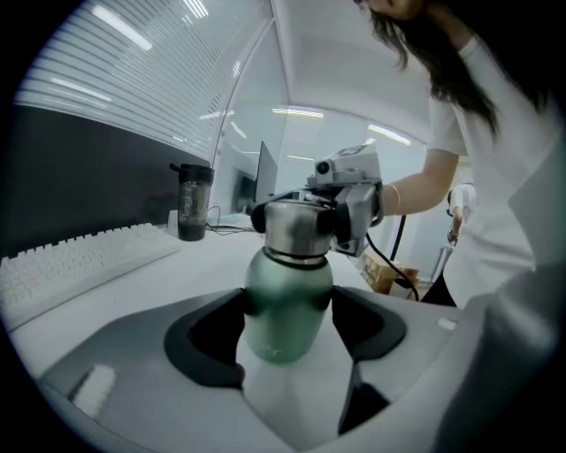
[request] What's the as-the-crow-flies distance from the green bottle at <285, 296> to pixel <197, 163>?
a. 20.6 inches
b. 12.5 inches
c. 7.6 inches
d. 34.0 inches
[reply] a
[request] What's the as-the-crow-flies distance from pixel <357, 139> to pixel <172, 148>?
a. 36.2 inches
b. 78.2 inches
[reply] b
[request] What's the as-the-crow-flies distance from pixel <189, 177> to pixel <344, 155>?
a. 3.1 inches
b. 7.9 inches
c. 12.5 inches
d. 5.0 inches
[reply] c
[request] What's the as-the-crow-flies distance from pixel <333, 333> to pixel <277, 129>?
a. 104.1 inches
b. 42.3 inches
c. 66.3 inches
d. 163.5 inches
[reply] c
[request] What's the depth of pixel <277, 129> in this frame?
a. 29.8 inches
b. 51.2 inches
[reply] b
[request] whether the green bottle at <285, 296> is farther from the viewer than pixel <333, 333>
a. No
b. Yes
[reply] a
[request] I'd like the distance from the camera to pixel <189, 177>.
a. 5.7 inches
b. 10.3 inches
[reply] b
[request] Distance from camera to pixel <357, 139> minus distance to pixel <172, 148>: what is it?
a. 46.3 inches
b. 77.7 inches
[reply] a
